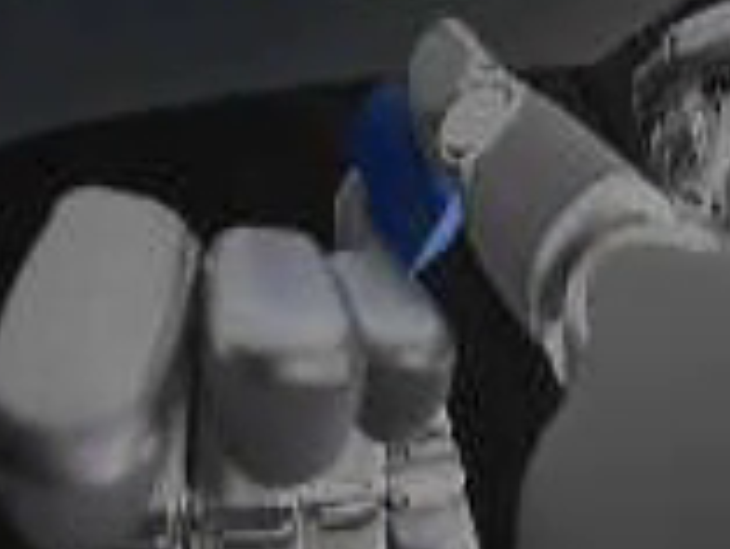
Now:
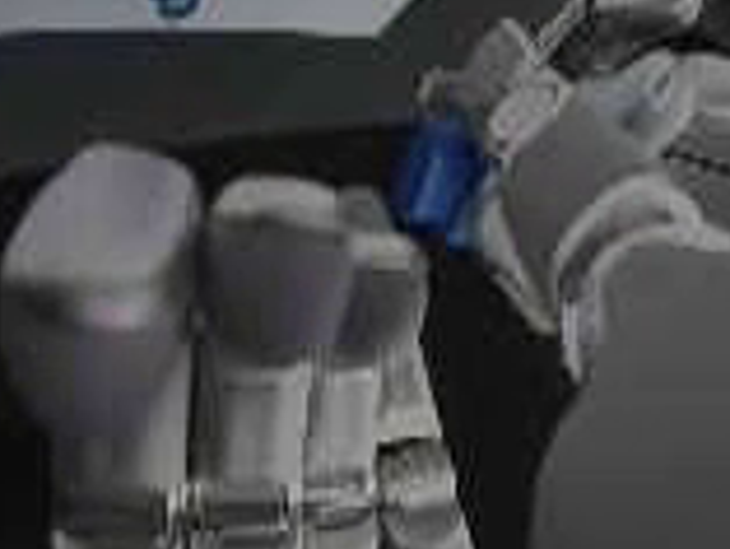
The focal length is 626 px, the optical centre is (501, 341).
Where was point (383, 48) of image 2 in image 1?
out of view
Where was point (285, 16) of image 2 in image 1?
out of view
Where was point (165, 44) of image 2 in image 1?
out of view
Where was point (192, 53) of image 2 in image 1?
out of view
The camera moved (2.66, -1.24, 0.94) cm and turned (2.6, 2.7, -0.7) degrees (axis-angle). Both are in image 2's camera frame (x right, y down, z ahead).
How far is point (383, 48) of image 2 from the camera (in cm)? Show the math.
Match in image 1: out of view, so can't triangulate
Estimated depth ~ 38.5 cm
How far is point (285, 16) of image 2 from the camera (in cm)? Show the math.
Match in image 1: out of view, so can't triangulate
Estimated depth ~ 28.2 cm
